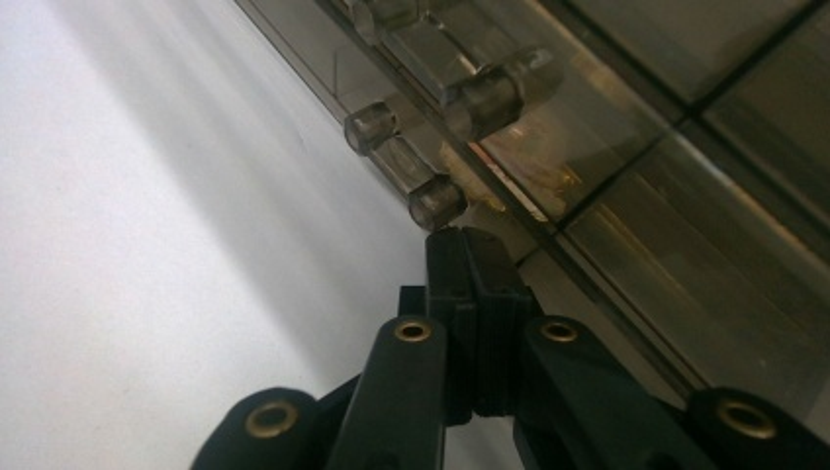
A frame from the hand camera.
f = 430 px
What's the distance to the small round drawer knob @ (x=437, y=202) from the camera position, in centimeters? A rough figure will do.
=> about 9cm
